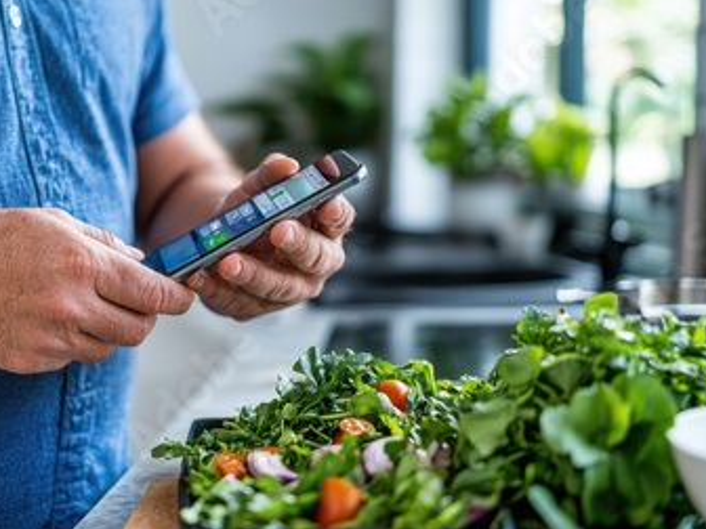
The smartphone at pixel <257, 215> is at a depth of 1.31 m.
The depth of pixel <160, 288> is 1.27 m.
Measured from the camera, the farther of pixel <108, 318> and pixel <5, 401> is pixel <5, 401>.
Along the camera's viewing axis, pixel <446, 496> is 1.10 m out.
The direct distance between pixel <160, 288> and the smartphone at pixel <257, 215> works out to 0.09 m.
